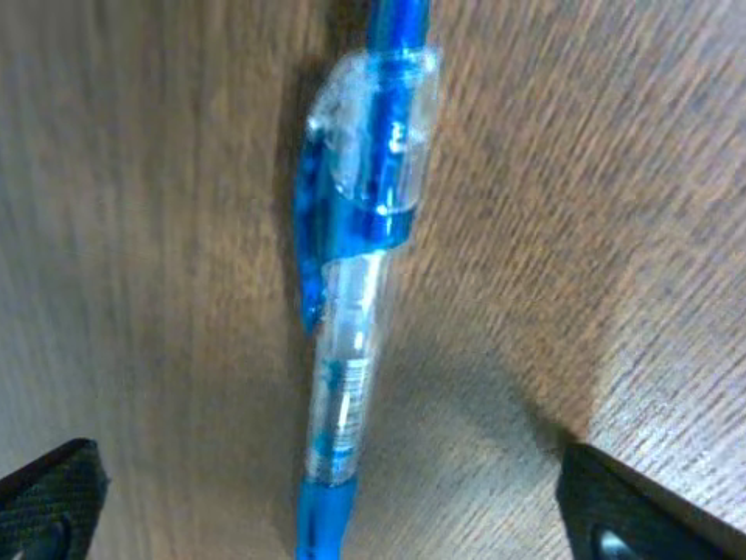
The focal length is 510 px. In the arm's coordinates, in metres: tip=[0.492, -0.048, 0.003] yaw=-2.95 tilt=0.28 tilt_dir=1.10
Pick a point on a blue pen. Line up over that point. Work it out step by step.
Blue pen: at (370, 123)
Spot straight below the gripper: (331, 464)
Offset right in the picture ≈ 0.004 m
Offset up in the picture ≈ 0.064 m
Picture right, in the arm's axes = (cos(yaw), sin(yaw)) = (cos(-2.95), sin(-2.95)) = (-0.982, -0.190)
Picture up, in the arm's axes = (-sin(yaw), cos(yaw)) = (0.190, -0.982)
Move = offset right · picture right + offset up · picture up = 0.004 · (-0.982, -0.190) + 0.064 · (0.190, -0.982) = (0.008, -0.064) m
Target = tip + move = (0.492, -0.048) + (0.008, -0.064) = (0.500, -0.112) m
Distance to move = √(0.008² + (-0.064)²) = 0.064 m
Lined up already (within 0.02 m)? 0.064 ≥ 0.02, so no
